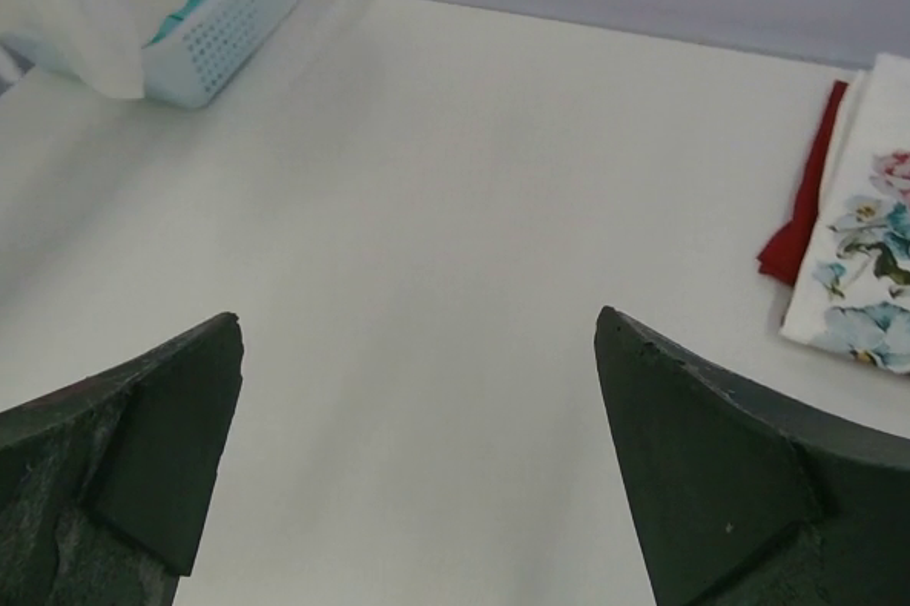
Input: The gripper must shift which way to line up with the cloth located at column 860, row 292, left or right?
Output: right
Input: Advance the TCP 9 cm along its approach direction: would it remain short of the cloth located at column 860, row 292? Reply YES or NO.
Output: YES
